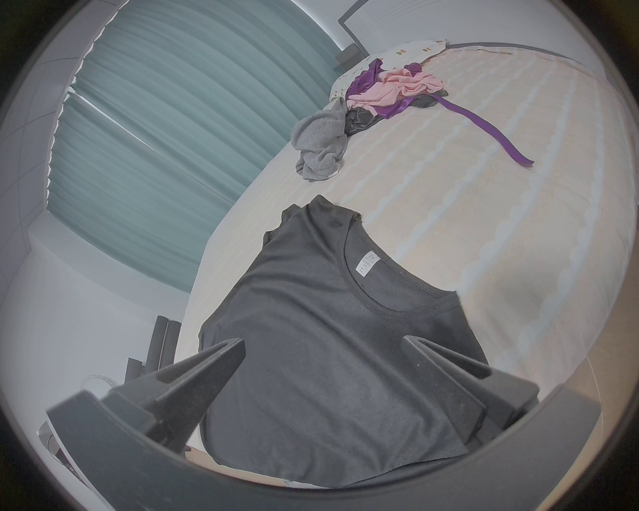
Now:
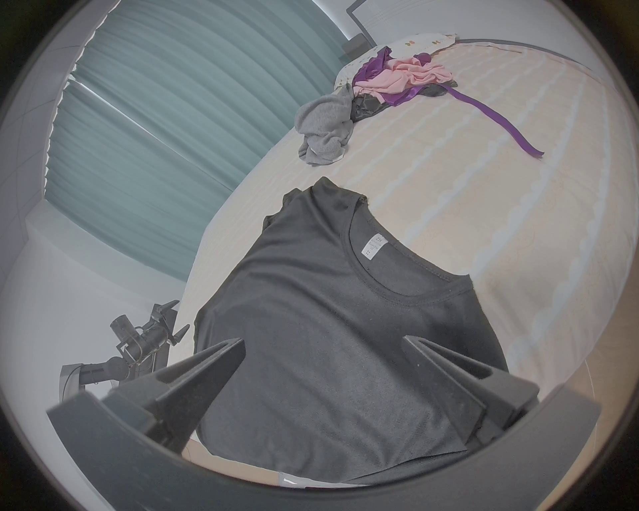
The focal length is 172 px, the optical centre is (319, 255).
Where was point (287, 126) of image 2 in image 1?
[284, 139]
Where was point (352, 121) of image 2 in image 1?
[347, 135]
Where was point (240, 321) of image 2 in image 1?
[243, 335]
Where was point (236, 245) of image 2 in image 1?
[238, 259]
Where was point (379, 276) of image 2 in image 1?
[372, 292]
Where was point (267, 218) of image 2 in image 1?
[267, 233]
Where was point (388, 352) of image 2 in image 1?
[381, 365]
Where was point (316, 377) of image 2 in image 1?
[315, 388]
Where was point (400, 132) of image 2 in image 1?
[392, 147]
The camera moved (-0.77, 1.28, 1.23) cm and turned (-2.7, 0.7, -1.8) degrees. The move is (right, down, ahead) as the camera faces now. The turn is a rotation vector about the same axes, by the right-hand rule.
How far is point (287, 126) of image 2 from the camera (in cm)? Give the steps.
Match in image 1: (284, 139)
Lens distortion: too large to triangulate
Depth by eye ≈ 126.5 cm
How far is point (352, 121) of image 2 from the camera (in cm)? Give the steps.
Match in image 1: (347, 135)
Lens distortion: too large to triangulate
Depth by eye ≈ 40.9 cm
